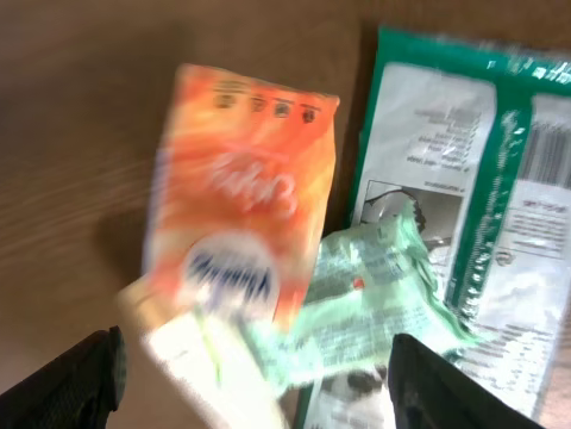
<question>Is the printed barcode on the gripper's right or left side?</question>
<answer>Right</answer>
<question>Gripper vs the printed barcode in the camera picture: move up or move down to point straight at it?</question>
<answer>Up</answer>
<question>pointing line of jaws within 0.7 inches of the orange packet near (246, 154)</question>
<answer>No</answer>
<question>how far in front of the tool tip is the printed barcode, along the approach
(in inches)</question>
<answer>Roughly 5.0 inches</answer>
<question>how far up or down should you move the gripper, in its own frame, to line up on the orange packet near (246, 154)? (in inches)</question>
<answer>Up by 1.5 inches</answer>
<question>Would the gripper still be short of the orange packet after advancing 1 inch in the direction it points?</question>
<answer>Yes</answer>
